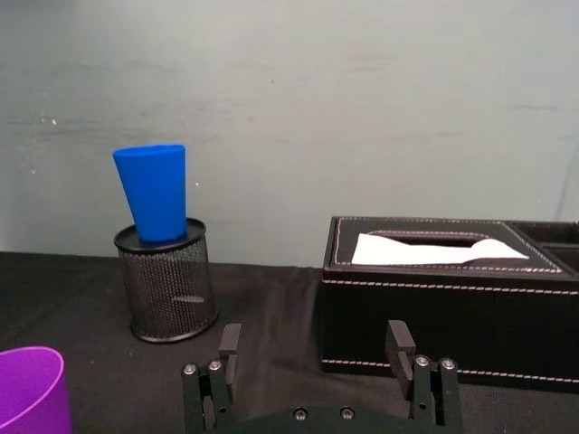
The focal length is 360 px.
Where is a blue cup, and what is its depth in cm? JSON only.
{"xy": [151, 171], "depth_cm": 29.0}
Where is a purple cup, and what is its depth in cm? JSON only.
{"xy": [33, 386], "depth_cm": 20.5}
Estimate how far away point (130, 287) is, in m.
0.32
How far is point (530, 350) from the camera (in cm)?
26.4
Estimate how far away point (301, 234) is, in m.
0.79
